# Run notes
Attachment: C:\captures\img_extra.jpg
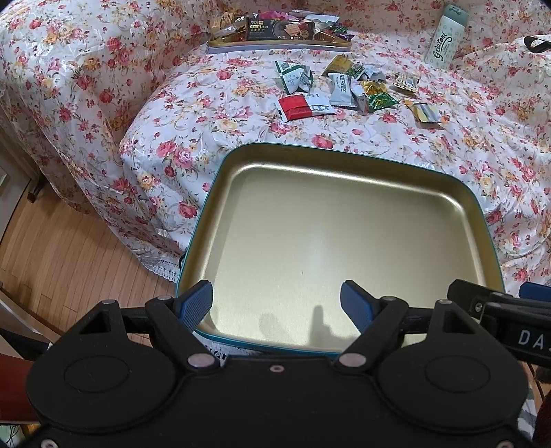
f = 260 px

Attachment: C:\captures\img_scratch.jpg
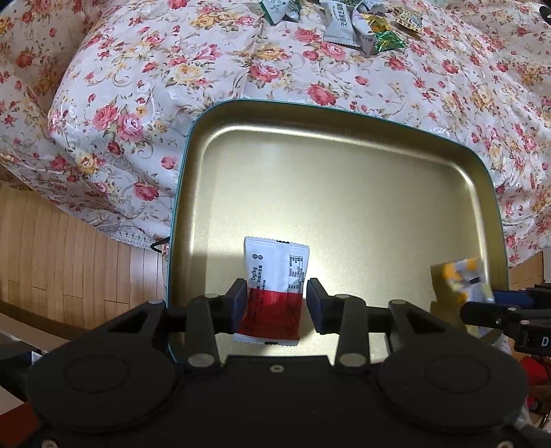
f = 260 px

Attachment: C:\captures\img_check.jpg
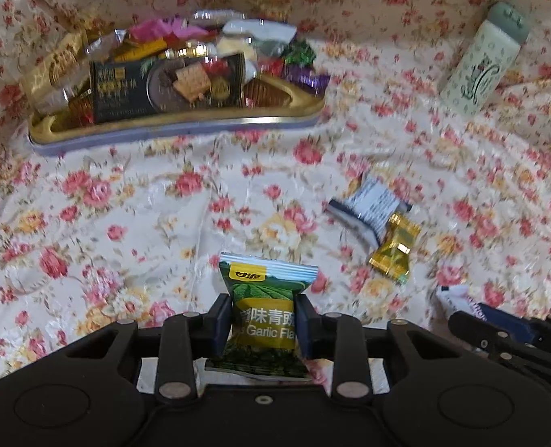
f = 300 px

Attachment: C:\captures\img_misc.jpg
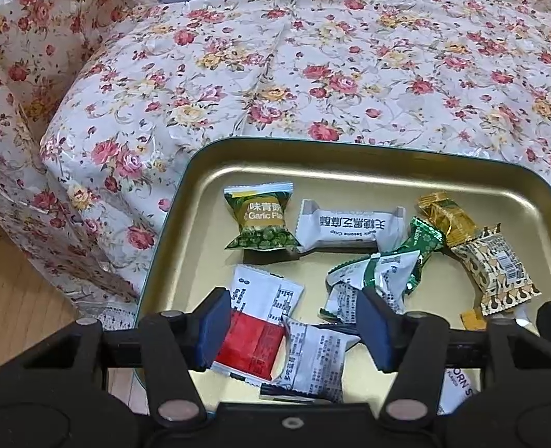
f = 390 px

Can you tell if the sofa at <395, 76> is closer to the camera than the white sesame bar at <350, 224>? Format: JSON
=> {"result": false}
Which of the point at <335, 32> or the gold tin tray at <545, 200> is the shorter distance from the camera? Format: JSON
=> {"result": "gold tin tray at <545, 200>"}
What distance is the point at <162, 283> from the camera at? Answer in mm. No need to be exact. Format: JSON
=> {"result_mm": 263}
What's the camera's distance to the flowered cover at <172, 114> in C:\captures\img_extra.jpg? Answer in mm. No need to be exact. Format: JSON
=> {"result_mm": 343}
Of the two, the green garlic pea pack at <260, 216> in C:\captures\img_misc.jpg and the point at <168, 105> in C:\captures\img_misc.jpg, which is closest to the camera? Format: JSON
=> {"result": "green garlic pea pack at <260, 216> in C:\\captures\\img_misc.jpg"}
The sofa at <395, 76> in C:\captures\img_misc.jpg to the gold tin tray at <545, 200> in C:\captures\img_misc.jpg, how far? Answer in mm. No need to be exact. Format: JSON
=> {"result_mm": 199}
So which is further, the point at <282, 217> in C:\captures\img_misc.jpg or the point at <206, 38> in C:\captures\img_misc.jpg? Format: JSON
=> {"result": "point at <206, 38> in C:\\captures\\img_misc.jpg"}
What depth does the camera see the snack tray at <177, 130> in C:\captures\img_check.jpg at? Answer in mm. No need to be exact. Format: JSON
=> {"result_mm": 241}
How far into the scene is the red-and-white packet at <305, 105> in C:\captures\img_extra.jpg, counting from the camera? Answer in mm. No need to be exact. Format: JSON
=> {"result_mm": 328}
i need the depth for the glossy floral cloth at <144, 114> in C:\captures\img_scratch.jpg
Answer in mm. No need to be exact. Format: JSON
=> {"result_mm": 191}
